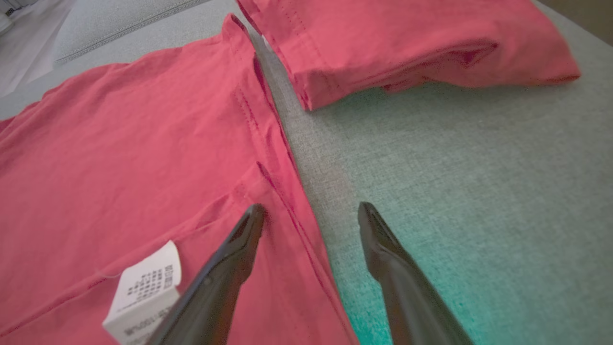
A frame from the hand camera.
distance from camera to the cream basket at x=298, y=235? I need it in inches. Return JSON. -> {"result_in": null}
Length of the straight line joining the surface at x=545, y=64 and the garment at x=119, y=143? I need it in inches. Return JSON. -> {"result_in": 9.8}
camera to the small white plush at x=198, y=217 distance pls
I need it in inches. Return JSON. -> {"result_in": null}
